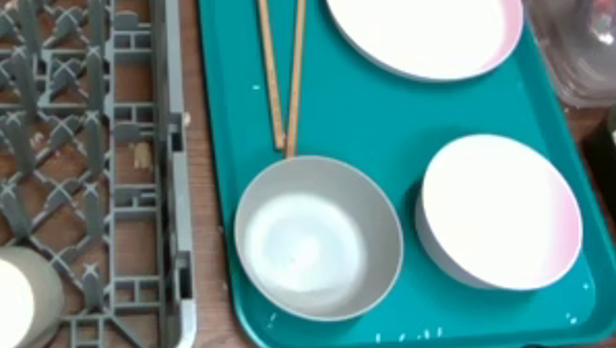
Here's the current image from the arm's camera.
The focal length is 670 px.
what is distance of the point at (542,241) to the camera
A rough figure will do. 0.56 m
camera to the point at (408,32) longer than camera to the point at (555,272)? yep
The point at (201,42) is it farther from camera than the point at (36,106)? yep
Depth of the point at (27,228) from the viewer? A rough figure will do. 0.45 m
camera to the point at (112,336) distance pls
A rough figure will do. 0.46 m
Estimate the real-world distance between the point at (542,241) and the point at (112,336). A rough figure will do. 0.33 m
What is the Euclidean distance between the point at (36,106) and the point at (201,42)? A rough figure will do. 0.16 m
